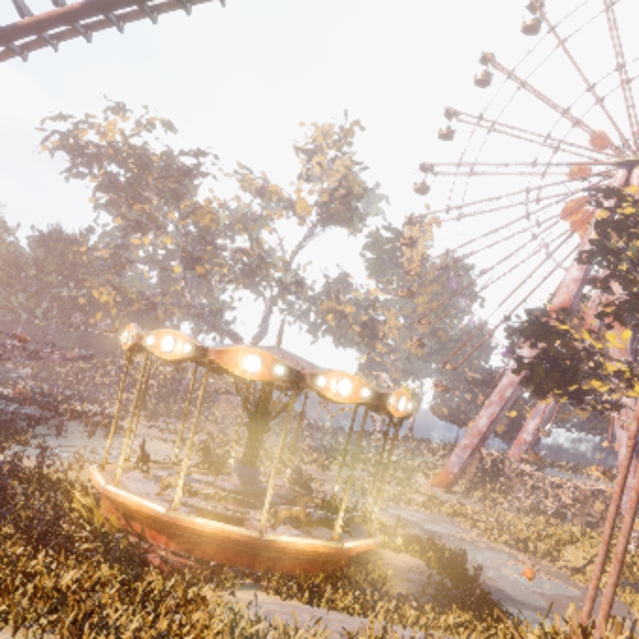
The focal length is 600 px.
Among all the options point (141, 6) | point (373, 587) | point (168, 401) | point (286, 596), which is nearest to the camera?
point (286, 596)

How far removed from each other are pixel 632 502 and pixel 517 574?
16617 millimetres

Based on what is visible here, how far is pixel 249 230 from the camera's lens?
65.4 metres

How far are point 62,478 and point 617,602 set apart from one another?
2160 cm

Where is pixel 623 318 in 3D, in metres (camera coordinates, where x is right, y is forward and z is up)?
(13.69, 27.88, -0.24)

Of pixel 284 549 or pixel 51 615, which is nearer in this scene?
pixel 51 615

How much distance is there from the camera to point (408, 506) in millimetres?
36222

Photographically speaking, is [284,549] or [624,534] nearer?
[624,534]

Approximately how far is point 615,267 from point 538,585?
17.7 meters

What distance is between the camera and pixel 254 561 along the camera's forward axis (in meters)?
12.4

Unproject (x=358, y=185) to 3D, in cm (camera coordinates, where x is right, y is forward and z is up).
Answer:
(385, 6481, 1295)

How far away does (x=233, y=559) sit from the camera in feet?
40.4

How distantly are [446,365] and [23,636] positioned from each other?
52671 millimetres

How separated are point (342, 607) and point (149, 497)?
17.2ft

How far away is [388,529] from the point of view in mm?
21426

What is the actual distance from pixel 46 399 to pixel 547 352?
982 inches

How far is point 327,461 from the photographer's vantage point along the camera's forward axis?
4317 centimetres

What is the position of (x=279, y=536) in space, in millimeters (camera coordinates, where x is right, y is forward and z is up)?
(-867, 12217, -4691)

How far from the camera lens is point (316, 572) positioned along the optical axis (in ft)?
42.8

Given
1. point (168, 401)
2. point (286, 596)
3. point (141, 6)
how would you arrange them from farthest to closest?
point (168, 401), point (141, 6), point (286, 596)

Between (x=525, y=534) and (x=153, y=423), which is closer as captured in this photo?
(x=525, y=534)

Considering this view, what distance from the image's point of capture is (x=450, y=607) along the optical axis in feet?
42.3

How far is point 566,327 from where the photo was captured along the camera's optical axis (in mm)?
28785
